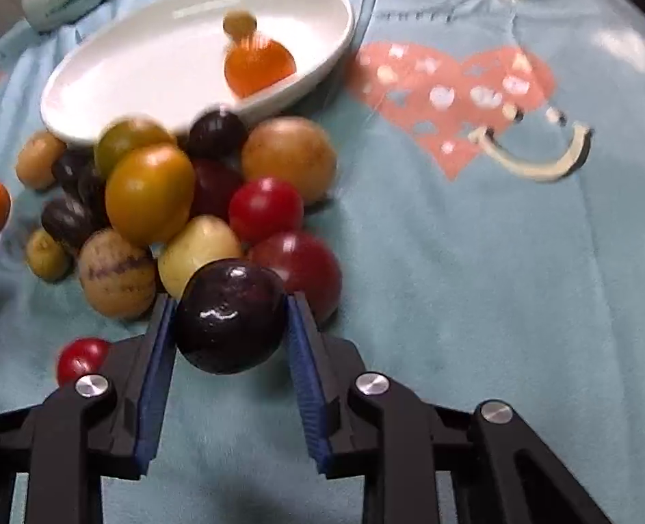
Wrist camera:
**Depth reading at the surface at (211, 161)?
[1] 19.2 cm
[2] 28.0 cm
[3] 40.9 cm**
1

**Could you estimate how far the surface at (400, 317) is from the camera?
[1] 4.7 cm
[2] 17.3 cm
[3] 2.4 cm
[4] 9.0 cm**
2

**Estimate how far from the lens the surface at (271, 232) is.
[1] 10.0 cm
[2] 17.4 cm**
2

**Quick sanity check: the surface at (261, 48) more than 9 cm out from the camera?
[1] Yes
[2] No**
1

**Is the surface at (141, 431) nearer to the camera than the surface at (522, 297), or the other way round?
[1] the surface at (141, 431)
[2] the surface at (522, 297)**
1

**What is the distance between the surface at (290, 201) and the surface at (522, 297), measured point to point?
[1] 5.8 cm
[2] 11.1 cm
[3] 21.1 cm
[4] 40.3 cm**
2

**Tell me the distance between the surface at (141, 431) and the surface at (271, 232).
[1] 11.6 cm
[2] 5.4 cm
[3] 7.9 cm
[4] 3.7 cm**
1

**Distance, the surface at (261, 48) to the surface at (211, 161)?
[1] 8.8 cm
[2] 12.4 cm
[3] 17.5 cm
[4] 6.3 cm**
1

